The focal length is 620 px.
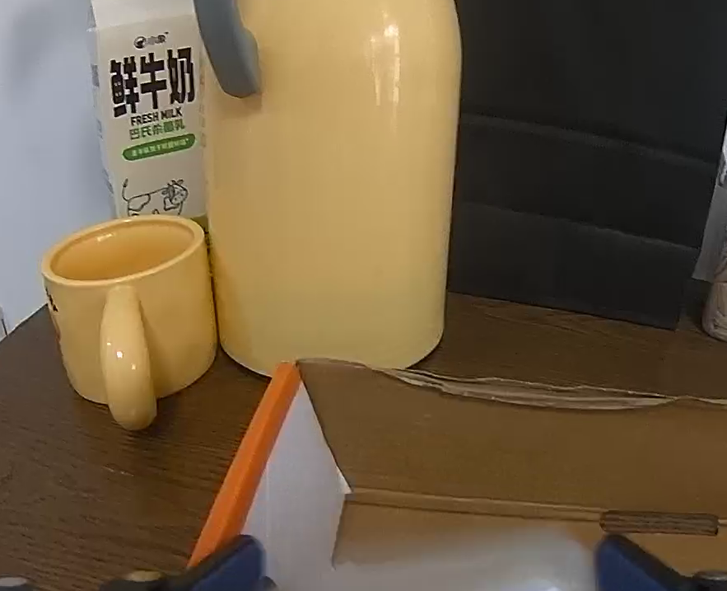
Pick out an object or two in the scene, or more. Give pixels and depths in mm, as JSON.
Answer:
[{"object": "dark brown wooden bench", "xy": [22, 485], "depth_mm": 262}]

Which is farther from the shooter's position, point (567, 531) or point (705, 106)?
point (705, 106)

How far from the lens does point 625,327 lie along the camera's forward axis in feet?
1.316

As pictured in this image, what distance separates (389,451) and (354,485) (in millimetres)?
26

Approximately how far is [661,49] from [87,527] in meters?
0.410

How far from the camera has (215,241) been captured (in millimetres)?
327

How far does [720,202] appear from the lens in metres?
0.388

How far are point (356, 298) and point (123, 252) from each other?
151 millimetres

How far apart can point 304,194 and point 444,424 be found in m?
0.128

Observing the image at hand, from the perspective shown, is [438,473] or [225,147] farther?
[225,147]

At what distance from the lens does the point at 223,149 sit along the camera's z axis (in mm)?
295

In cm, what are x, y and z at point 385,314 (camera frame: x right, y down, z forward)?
(1.2, 1.0, 32.6)

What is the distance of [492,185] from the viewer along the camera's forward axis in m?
0.408

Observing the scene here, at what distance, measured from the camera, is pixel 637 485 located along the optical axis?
0.231m

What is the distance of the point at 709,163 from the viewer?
0.348 metres

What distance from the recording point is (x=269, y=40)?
257mm

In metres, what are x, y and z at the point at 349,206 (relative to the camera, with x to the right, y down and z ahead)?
(-0.007, -0.043, 0.294)

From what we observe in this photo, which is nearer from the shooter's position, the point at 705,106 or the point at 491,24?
the point at 705,106
